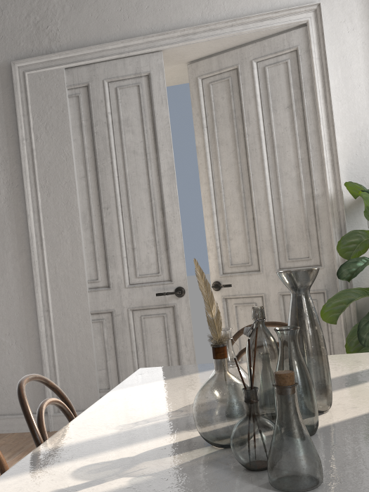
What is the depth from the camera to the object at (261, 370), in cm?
162.2
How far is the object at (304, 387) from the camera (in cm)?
149.4
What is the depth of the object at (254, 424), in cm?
129.3
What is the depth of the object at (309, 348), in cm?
169.3
